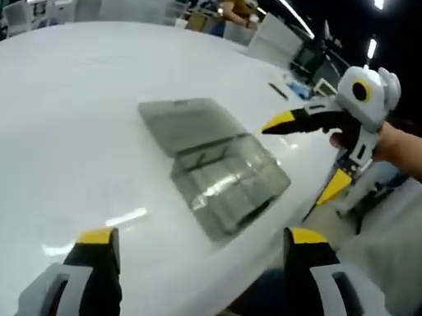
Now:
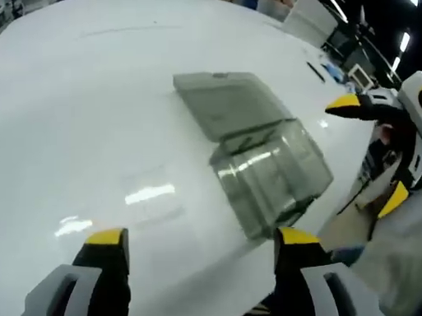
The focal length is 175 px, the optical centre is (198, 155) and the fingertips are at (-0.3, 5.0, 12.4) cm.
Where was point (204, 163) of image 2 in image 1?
[165, 178]
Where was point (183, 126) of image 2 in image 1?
[146, 147]
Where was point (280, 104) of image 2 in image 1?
[235, 122]
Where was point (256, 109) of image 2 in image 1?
[212, 129]
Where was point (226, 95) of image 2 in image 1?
[186, 120]
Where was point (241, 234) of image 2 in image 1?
[205, 238]
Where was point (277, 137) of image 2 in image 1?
[233, 151]
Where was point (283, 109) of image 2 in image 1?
[237, 126]
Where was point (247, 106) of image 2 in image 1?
[204, 127]
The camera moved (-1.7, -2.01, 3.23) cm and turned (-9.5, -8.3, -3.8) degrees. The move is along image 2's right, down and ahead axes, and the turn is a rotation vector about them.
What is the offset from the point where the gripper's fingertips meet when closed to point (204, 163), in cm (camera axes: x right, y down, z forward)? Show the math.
Same point in image 1: (165, 178)
Lens distortion: small
Without the rotation = (165, 178) rotated by (9.5, 8.3, 3.8) degrees = (190, 147)
Shift in y = 147 - 163 = -16 px
Pixels from centre = 147 - 155 = -8 px
Depth = (focal length × move down - pixels from centre × move ahead) / shift = (175 × (-2.01) - (-8) × 3.23) / (-16) = (-351.75 - (-25.84)) / (-16) = -325.91 / (-16) = 20.4 cm
Right of the camera = (x - centre x) × depth / focal length = (204 - 198) × 20.4 / 175 = 0.7 cm
Down from the camera = (y - centre y) × depth / focal length = (163 - 155) × 20.4 / 175 = 0.9 cm
From the fingertips = (right, down, depth) - fingertips = (0.7, 0.9, 20.4) - (-0.3, 5.0, 12.4) = (1.0, -4.1, 8.0) cm
Between the fingers? no
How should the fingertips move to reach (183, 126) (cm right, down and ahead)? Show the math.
Same point in image 1: (146, 147)
Lens distortion: small
Without the rotation = (146, 147) rotated by (9.5, 8.3, 3.8) degrees = (173, 116)
Shift in x = 173 - 183 = -10 px
Pixels from centre = 173 - 198 = -25 px
Depth = (focal length × move right - pixels from centre × move ahead) / shift = (175 × (-1.7) - (-25) × 3.23) / (-10) = (-297.5 - (-80.75)) / (-10) = -216.75 / (-10) = 21.7 cm
Right of the camera = (x - centre x) × depth / focal length = (183 - 198) × 21.7 / 175 = -1.9 cm
Down from the camera = (y - centre y) × depth / focal length = (126 - 155) × 21.7 / 175 = -3.6 cm
From the fingertips = (right, down, depth) - fingertips = (-1.9, -3.6, 21.7) - (-0.3, 5.0, 12.4) = (-1.6, -8.6, 9.3) cm
Between the fingers? no
